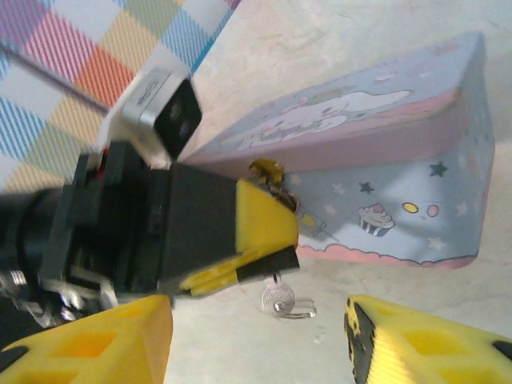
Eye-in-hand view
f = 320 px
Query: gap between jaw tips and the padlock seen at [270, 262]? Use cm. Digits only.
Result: 6.7
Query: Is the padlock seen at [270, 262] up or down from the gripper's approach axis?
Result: down
